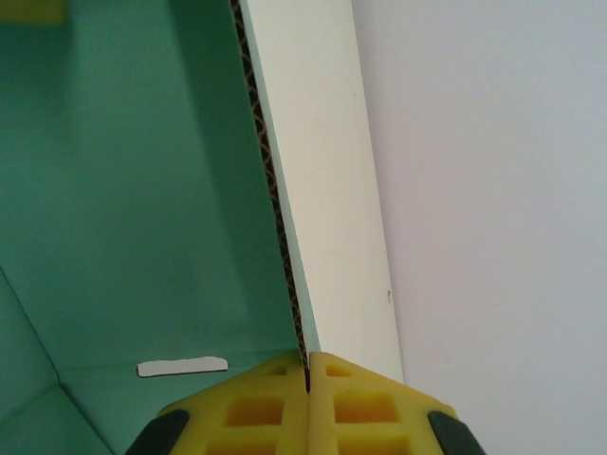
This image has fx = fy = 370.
How much distance separates the camera from the spot at (345, 126)? [centimeters] Somewhere near 38.8 cm.
Can you tell how far the spot at (298, 377) is from the camera? [centimeters] 7.6 cm or so.
Is the spot at (450, 297) at a shallower depth than the spot at (485, 125)? Nope
Estimate depth: the spot at (511, 391). [centimeters] Maybe 51.9 cm.
